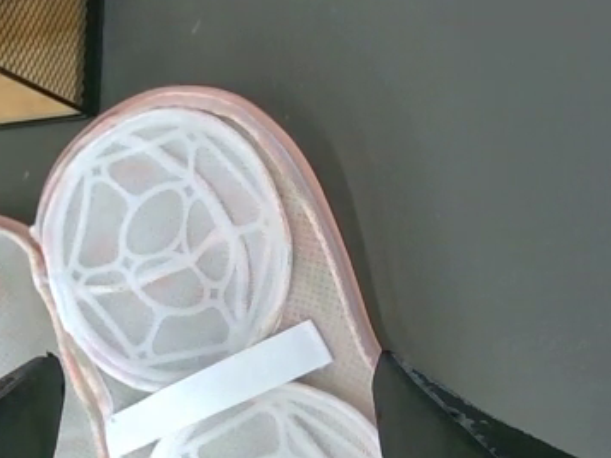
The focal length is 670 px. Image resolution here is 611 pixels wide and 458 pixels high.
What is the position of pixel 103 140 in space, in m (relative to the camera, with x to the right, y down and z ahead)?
(-0.111, -0.048, 0.362)

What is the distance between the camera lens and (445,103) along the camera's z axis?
0.341 metres

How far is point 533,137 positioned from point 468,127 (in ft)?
0.098

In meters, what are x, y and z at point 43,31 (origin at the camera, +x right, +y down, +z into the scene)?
(-0.162, -0.122, 0.408)

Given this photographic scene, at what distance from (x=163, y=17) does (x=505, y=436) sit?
356 mm

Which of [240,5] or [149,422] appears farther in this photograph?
[240,5]

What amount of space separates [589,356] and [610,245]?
0.050 m

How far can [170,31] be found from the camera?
39.7 cm

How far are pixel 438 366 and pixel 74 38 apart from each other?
0.282 meters

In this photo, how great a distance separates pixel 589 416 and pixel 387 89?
0.181m

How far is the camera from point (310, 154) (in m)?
0.359

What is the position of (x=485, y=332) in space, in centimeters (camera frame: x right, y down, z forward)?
(8.3, 4.9, 32.0)

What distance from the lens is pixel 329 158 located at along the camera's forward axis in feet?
1.167

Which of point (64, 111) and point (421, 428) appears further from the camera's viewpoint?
point (64, 111)

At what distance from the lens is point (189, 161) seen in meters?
0.357

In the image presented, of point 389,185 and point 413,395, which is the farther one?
point 389,185

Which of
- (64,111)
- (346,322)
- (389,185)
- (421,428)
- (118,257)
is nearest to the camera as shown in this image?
(421,428)

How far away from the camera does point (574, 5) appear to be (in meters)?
0.328

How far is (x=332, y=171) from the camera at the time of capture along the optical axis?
0.354m

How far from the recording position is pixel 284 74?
1.213 ft

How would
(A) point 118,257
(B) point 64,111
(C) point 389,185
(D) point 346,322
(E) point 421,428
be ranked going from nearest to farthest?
(E) point 421,428
(D) point 346,322
(C) point 389,185
(A) point 118,257
(B) point 64,111

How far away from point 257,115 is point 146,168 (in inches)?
3.00

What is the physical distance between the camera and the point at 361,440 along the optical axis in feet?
1.009
